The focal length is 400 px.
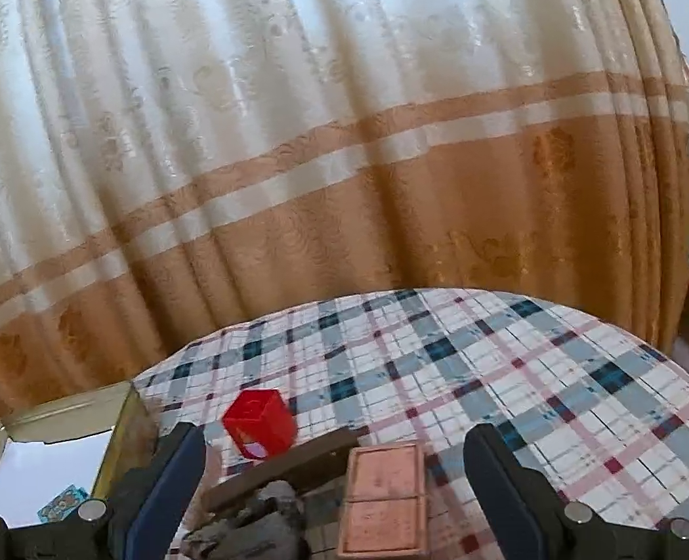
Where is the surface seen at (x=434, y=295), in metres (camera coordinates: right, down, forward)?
(0.087, 0.014, 0.385)

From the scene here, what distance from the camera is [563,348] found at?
250mm

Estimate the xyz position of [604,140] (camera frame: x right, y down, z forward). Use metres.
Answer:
(0.381, -0.214, 0.481)

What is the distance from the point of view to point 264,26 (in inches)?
14.88

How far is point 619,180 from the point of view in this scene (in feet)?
1.62

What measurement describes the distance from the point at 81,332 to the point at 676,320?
1042mm

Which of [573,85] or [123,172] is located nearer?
[123,172]

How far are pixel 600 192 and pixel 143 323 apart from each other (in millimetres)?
700

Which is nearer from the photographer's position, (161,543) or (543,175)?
(161,543)

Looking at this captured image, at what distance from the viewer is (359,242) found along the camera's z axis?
46.5cm

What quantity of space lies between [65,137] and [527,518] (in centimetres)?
56.7

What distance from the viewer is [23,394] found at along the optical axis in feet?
1.69

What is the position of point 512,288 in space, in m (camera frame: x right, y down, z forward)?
(0.270, 0.010, 0.608)

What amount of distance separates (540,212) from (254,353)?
19.09 inches

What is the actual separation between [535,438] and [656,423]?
0.242ft

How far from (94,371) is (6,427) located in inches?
8.66

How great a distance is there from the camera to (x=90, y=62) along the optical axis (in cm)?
38.8

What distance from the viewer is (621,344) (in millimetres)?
228

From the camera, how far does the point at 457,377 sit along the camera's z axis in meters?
0.27

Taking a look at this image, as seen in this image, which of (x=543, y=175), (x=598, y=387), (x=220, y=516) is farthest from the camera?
(x=543, y=175)

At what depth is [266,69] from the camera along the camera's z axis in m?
0.41

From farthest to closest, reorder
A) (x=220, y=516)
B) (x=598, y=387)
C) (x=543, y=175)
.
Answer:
(x=543, y=175) > (x=598, y=387) > (x=220, y=516)

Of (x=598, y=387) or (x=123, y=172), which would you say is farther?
(x=123, y=172)
